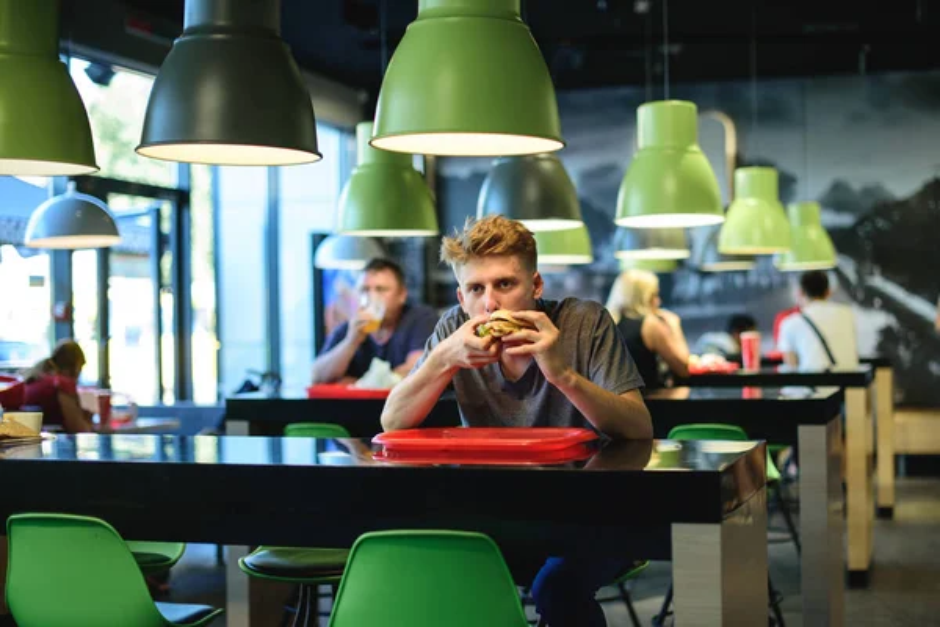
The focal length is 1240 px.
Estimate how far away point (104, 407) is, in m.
6.422
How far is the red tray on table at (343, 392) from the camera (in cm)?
538.7
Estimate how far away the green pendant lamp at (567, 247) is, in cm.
764.5
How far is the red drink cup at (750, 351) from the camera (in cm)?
794.9
